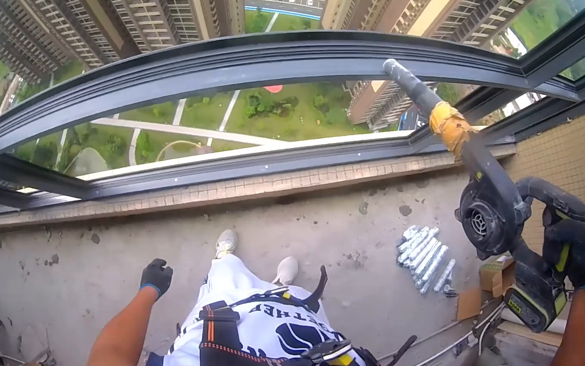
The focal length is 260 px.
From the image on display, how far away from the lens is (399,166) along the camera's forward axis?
1387 mm

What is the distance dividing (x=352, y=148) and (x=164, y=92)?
3.386 ft

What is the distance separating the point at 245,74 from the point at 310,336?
447mm

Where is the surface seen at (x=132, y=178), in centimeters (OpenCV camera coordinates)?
(-80.1, -1.6, 114.4)

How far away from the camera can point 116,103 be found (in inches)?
18.17

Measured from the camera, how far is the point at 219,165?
122.7cm

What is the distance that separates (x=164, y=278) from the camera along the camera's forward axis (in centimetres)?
58.9

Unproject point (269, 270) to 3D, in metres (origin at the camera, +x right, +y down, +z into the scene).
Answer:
(-0.131, 0.508, 1.463)

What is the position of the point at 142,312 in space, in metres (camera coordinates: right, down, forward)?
(-0.324, 0.284, 0.453)

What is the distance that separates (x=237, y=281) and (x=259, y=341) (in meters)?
0.396

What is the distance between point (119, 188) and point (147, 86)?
3.237 ft

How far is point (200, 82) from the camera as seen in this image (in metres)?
0.447

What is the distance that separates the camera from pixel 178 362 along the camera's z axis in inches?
7.46

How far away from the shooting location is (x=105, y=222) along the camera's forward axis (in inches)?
53.57

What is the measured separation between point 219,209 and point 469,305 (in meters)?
1.795

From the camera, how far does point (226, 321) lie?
30.6 centimetres

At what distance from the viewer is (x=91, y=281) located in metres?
1.257
